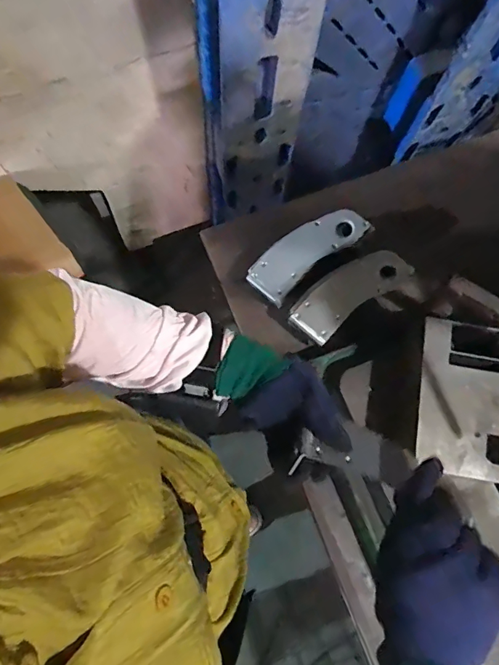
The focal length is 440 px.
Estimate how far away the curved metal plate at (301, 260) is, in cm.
63.2
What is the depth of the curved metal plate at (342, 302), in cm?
63.6
